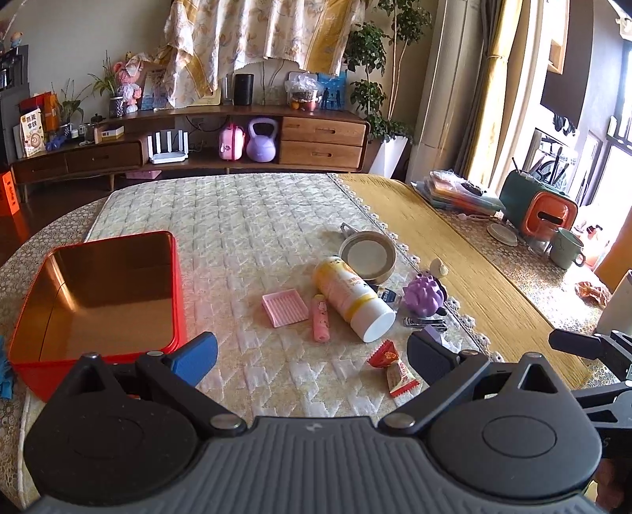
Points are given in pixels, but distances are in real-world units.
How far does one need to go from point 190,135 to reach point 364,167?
1.193 metres

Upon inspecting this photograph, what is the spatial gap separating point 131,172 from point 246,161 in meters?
0.833

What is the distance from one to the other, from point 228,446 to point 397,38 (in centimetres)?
206.6

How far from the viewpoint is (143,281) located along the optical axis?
0.332m

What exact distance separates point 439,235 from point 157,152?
5.804ft

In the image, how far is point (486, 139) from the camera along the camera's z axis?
144.2cm

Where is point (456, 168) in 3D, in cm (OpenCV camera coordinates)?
(92.6, -61.6, 168.3)

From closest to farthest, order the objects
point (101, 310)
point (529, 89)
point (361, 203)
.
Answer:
point (101, 310) < point (361, 203) < point (529, 89)

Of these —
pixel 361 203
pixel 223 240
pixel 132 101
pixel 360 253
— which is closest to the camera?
pixel 360 253

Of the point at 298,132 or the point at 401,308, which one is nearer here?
the point at 401,308

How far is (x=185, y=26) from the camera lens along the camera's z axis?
1182 millimetres

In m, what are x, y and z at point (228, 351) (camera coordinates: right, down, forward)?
(-0.084, 0.089, 0.281)

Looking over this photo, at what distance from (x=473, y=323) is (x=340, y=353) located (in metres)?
0.194

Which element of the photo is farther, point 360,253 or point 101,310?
point 360,253

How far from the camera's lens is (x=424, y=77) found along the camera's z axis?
1.599 metres

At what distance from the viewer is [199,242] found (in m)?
0.424

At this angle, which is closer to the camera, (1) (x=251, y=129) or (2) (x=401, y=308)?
(2) (x=401, y=308)

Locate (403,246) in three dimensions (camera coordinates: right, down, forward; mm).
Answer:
(154, -30, 486)

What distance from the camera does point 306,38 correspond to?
142.0 cm

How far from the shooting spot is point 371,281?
370 millimetres

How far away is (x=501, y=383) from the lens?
74mm

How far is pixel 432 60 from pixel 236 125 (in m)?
1.324

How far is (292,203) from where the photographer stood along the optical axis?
22.09 inches
